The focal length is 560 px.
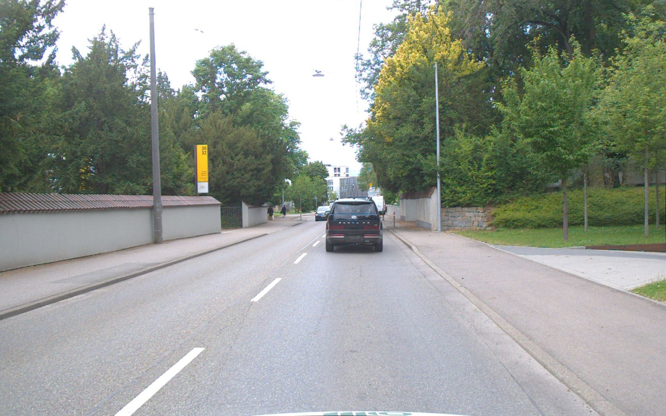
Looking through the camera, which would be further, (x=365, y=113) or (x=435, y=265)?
(x=365, y=113)

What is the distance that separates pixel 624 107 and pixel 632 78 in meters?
1.30

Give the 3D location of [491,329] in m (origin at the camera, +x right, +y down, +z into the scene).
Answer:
(1.93, 1.51, 7.08)

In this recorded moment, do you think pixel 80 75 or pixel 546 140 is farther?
pixel 80 75

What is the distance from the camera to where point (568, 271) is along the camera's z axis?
1193 cm

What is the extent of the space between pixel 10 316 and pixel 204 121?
40147 mm

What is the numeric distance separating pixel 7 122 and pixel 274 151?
3354cm

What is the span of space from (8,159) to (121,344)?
931 centimetres

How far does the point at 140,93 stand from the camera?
25644 mm

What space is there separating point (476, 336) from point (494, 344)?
0.32 meters

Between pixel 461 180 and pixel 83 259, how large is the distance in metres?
18.0

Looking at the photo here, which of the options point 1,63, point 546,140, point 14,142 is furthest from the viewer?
point 546,140

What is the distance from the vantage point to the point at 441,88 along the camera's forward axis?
3088 centimetres

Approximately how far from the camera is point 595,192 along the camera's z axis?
1096 inches

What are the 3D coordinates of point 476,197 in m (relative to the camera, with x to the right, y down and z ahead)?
(6.82, -0.35, 27.69)

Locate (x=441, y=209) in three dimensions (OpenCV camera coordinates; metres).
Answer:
(5.35, 0.22, 29.00)

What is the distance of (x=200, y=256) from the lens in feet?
61.6

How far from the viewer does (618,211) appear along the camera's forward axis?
26346mm

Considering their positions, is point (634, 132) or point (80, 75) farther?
point (80, 75)

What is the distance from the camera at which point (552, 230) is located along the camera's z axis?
25.4 m

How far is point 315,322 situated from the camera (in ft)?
24.7

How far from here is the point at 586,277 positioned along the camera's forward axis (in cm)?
1089

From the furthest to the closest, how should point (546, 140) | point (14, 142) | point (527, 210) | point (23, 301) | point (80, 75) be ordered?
point (527, 210), point (80, 75), point (546, 140), point (14, 142), point (23, 301)
